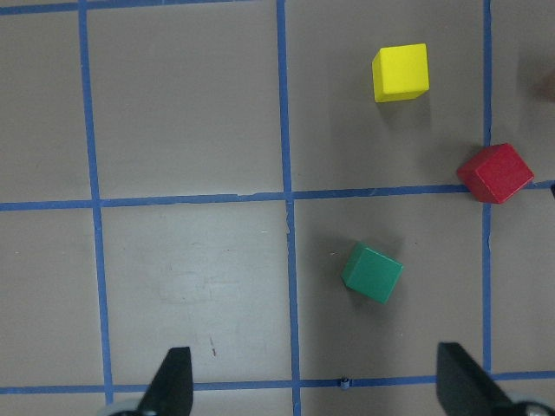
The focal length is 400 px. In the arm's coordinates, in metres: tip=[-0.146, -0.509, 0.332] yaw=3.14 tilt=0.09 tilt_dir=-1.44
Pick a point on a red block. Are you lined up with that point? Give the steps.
Red block: at (496, 172)
Spot straight below the gripper: (295, 250)
Error right in the picture ~ 0.219 m
Error up in the picture ~ 0.086 m
Picture right, in the arm's axes = (cos(yaw), sin(yaw)) = (cos(3.14), sin(3.14)) = (-1.000, 0.002)
Picture up, in the arm's axes = (-sin(yaw), cos(yaw)) = (-0.002, -1.000)
Move = error right * picture right + error up * picture up = 0.219 * (-1.000, 0.002) + 0.086 * (-0.002, -1.000) = (-0.219, -0.086) m
Target = tip + move = (-0.146, -0.509) + (-0.219, -0.086) = (-0.365, -0.595) m
Length of the move = sqrt((-0.219)**2 + (-0.086)**2) = 0.235 m
Lined up (within 0.02 m)? 0.235 >= 0.02, so no
